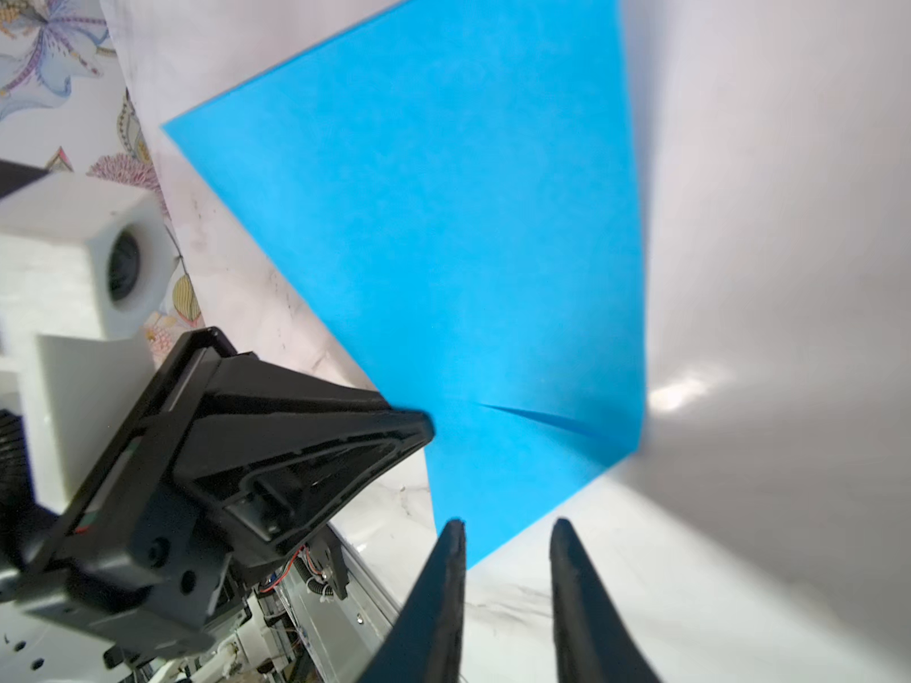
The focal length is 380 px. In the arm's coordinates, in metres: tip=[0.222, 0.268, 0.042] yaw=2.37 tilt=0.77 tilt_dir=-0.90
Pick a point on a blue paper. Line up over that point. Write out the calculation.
Blue paper: pixel (421, 164)
Where the gripper would land: (570, 472)
Gap right in the picture: about -0.030 m
Gap up in the picture: about 0.081 m
Picture right, in the arm's axes = (cos(yaw), sin(yaw)) = (cos(2.37), sin(2.37)) = (-0.717, 0.697)
Picture up, in the arm's axes = (-sin(yaw), cos(yaw)) = (-0.697, -0.717)
Move = gap right * picture right + gap up * picture up = -0.030 * (-0.717, 0.697) + 0.081 * (-0.697, -0.717) = (-0.035, -0.079) m
Goal = tip + move = (0.222, 0.268) + (-0.035, -0.079) = (0.187, 0.189) m
Length of the move = sqrt((-0.035)^2 + (-0.079)^2) = 0.086 m
Lined up before the move (within 0.02 m)? 0.086 >= 0.02, so no
